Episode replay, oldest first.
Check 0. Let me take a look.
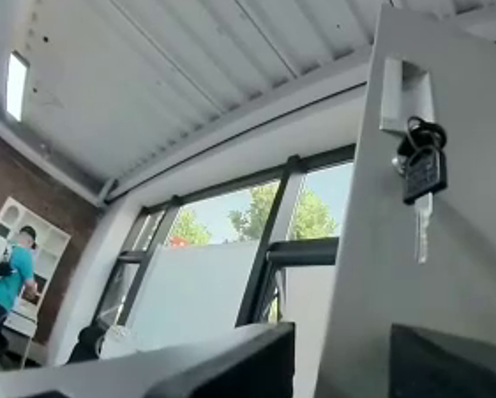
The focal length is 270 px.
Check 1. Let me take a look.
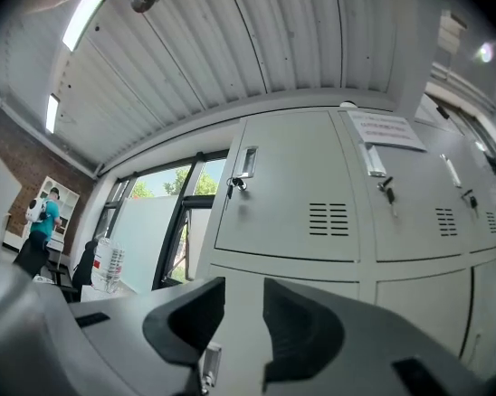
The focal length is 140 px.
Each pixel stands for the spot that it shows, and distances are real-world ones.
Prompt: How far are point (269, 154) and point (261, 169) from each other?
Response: 0.05m

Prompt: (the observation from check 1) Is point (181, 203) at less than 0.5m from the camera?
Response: no

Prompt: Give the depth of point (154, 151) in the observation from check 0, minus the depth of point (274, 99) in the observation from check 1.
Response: 1.89m

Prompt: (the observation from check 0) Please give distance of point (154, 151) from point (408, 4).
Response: 2.73m

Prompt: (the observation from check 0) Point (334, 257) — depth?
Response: 1.14m

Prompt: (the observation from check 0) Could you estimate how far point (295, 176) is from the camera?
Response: 1.71m

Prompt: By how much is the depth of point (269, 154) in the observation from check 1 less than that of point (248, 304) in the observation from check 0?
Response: 1.00m

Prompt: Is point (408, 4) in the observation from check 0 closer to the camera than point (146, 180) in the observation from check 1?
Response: yes

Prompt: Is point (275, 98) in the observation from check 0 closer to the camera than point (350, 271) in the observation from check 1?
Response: no

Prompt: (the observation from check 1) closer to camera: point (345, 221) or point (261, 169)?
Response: point (345, 221)

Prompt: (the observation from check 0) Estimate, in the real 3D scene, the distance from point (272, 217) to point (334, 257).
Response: 0.51m

